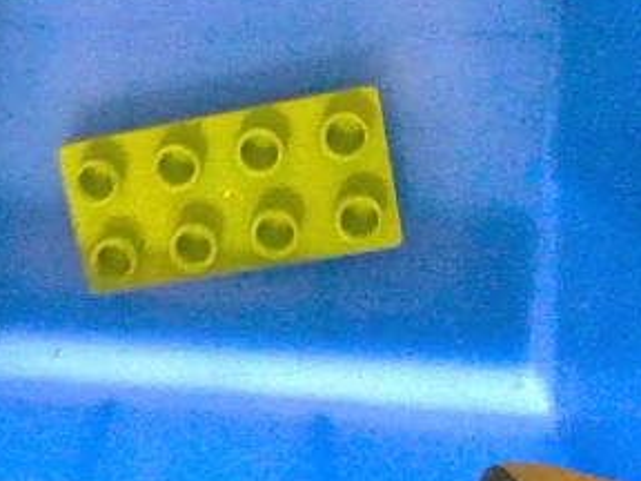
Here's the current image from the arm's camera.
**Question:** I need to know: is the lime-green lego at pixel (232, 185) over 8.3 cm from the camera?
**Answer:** yep

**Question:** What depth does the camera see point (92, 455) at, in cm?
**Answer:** 15.3 cm

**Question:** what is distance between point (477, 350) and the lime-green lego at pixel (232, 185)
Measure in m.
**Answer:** 0.061 m

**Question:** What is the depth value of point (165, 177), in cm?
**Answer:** 17.2 cm

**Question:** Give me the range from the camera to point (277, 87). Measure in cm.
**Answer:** 17.5 cm

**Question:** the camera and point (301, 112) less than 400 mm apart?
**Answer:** yep

